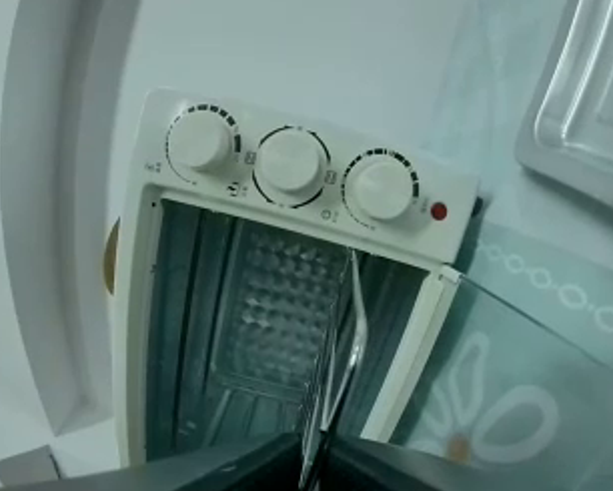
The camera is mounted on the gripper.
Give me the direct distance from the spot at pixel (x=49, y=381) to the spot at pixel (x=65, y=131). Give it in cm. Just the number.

69.6

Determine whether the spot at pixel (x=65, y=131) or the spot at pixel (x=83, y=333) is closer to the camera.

spot at pixel (x=65, y=131)

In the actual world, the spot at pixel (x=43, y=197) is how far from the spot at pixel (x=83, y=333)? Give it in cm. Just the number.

33.4

